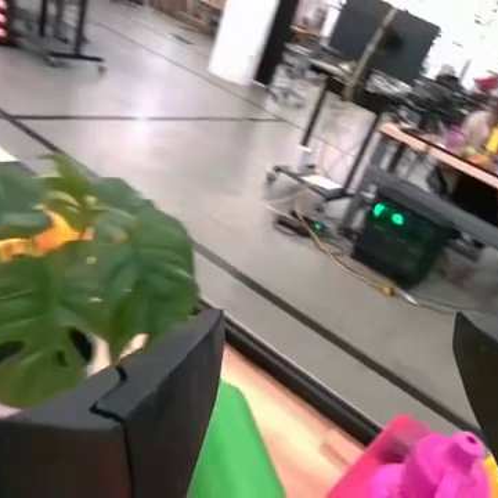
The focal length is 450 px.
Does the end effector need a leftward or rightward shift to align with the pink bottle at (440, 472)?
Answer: right
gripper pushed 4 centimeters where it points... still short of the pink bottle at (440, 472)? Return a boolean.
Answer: true
